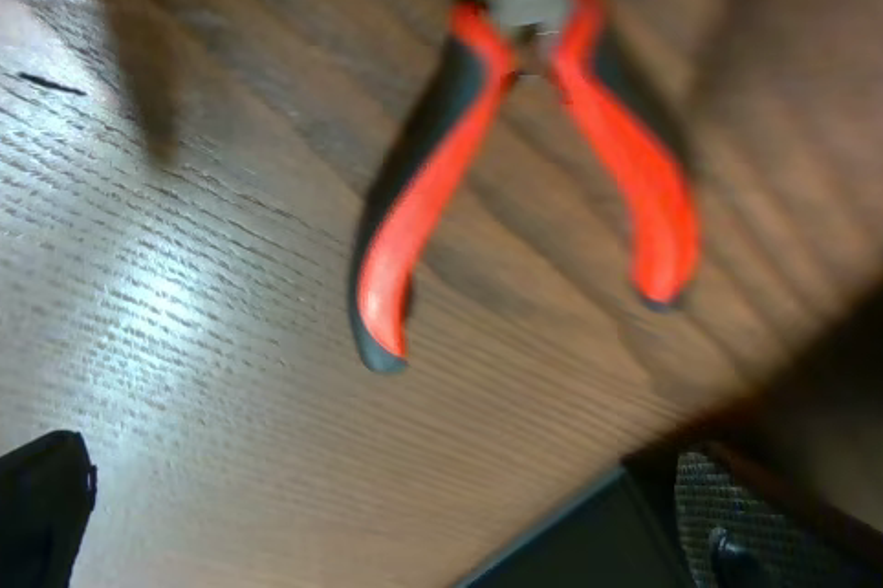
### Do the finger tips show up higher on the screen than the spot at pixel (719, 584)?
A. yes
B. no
A. yes

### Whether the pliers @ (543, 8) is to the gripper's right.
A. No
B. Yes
B. Yes

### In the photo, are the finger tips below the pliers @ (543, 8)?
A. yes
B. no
A. yes

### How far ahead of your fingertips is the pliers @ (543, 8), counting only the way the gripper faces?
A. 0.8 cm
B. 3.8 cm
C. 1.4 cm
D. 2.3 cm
B. 3.8 cm

